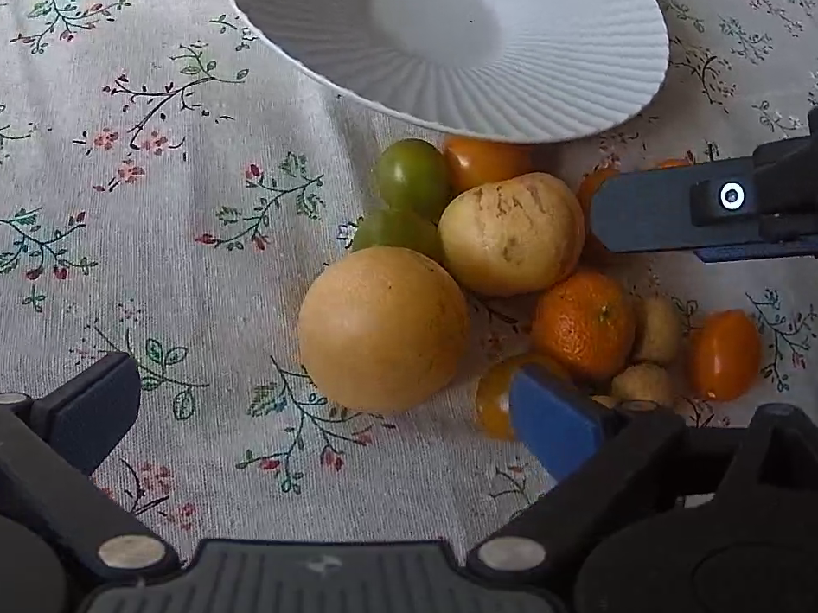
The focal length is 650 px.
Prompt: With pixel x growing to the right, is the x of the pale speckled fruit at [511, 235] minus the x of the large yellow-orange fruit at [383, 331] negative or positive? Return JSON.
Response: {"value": "positive"}

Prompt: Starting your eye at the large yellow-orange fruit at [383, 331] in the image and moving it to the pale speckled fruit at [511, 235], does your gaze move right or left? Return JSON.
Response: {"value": "right"}

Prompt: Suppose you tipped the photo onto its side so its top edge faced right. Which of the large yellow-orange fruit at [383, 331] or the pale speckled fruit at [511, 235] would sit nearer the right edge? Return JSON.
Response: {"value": "the pale speckled fruit"}

